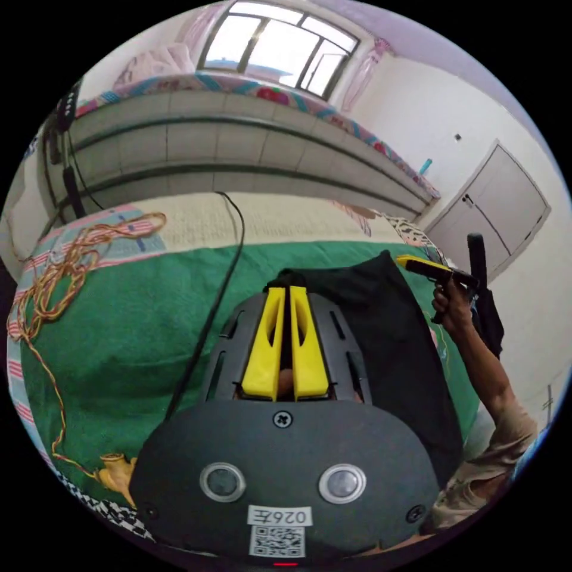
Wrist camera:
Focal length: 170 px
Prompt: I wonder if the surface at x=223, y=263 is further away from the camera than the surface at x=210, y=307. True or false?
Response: True

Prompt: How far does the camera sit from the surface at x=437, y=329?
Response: In camera coordinates, the surface at x=437, y=329 has a depth of 42.9 centimetres.

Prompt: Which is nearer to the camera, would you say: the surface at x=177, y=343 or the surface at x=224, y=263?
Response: Of the surface at x=177, y=343 and the surface at x=224, y=263, nearest the camera position is the surface at x=177, y=343.

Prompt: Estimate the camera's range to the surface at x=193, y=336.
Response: The surface at x=193, y=336 lies at roughly 20.5 centimetres from the camera.

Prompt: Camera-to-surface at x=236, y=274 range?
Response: The estimated depth of the surface at x=236, y=274 from the camera is 27.7 centimetres.

